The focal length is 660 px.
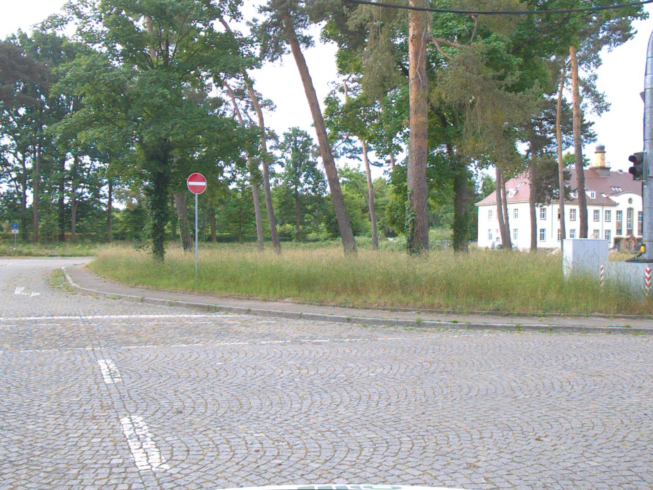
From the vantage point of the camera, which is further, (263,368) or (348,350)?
(348,350)

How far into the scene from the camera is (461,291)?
49.9ft

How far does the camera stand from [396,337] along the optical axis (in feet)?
36.9

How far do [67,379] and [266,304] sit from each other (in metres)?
8.71

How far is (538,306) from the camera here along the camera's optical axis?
14.4 m

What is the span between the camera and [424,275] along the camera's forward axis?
15.7 metres

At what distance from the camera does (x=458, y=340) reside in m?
10.8

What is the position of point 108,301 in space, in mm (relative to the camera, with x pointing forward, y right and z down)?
(17477, -5803, 1423)

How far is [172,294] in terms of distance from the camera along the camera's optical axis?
18.6 m

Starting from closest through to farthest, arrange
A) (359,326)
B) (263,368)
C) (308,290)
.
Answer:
(263,368), (359,326), (308,290)

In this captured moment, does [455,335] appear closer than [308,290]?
Yes

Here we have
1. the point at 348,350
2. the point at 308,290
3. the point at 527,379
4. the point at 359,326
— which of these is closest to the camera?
the point at 527,379

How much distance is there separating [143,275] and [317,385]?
1587cm

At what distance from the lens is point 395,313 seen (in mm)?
14502

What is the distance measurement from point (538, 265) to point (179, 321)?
8373 millimetres

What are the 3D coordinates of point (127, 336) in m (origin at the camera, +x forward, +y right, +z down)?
(10.77, -3.26, 1.43)

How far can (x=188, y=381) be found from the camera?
23.7 ft

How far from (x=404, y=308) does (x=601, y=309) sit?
13.8 ft

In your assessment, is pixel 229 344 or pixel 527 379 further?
pixel 229 344

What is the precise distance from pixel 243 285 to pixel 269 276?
0.91 meters

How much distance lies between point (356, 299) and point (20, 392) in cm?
981

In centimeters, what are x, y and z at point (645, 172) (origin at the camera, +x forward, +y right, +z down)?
(1493, 715, -155)

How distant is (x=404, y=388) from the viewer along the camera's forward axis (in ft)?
23.4
